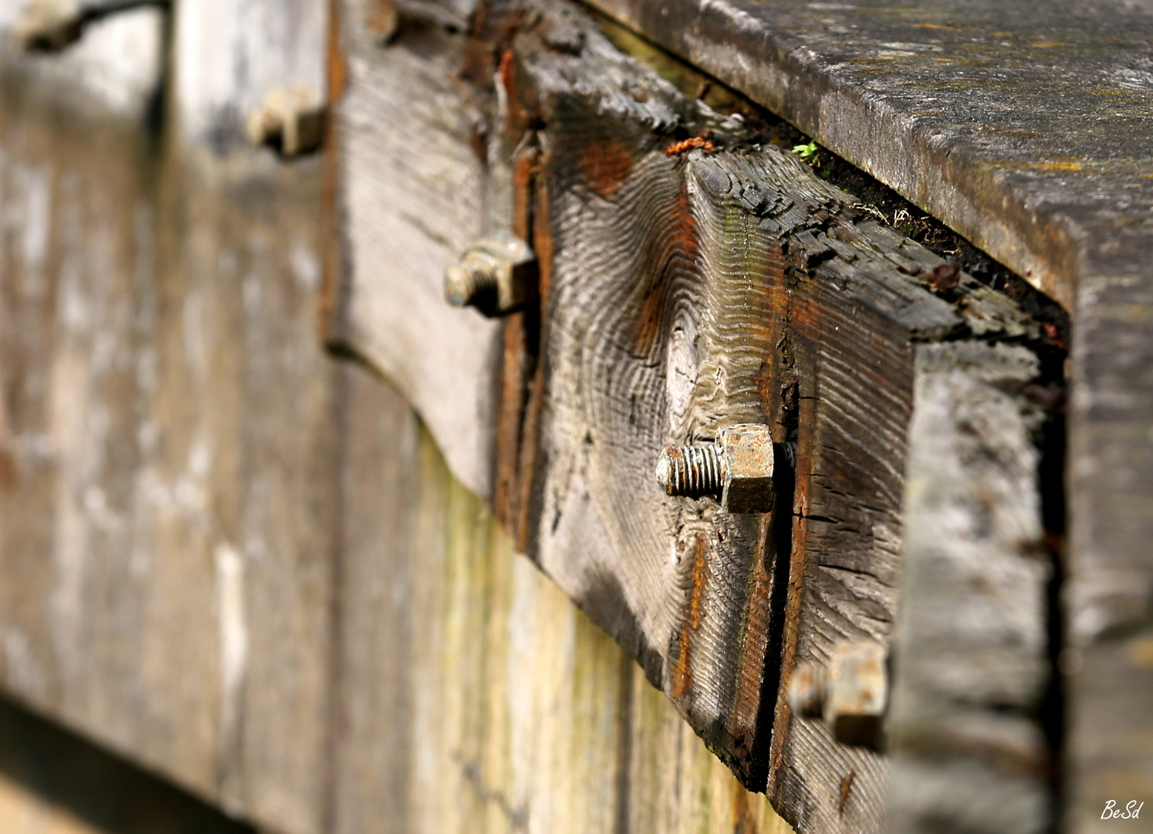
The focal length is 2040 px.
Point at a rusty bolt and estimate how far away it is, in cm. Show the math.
Pixel: (723, 469)
Edges: (656, 473), (772, 466)
Span in pixels = √((772 - 656)² + (473 - 466)²) = 116 px
True span ≈ 3.3 cm
Depth = focal length × true span / span in pixels = 2040 × 3.3 / 116 = 58.0 cm
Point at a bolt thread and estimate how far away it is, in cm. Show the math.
Pixel: (691, 471)
Edges: (656, 469), (724, 472)
Span in pixels = √((724 - 656)² + (472 - 469)²) = 68 px
True span ≈ 2.0 cm
Depth = focal length × true span / span in pixels = 2040 × 2.0 / 68 = 60.0 cm
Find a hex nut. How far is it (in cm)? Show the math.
Pixel: (857, 693)
Edges: (856, 744), (858, 642)
Span in pixels = √((858 - 856)² + (744 - 642)²) = 102 px
True span ≈ 2.5 cm
Depth = focal length × true span / span in pixels = 2040 × 2.5 / 102 = 50.0 cm
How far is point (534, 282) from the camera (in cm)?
78.3
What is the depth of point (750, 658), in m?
0.611
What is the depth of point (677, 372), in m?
0.667
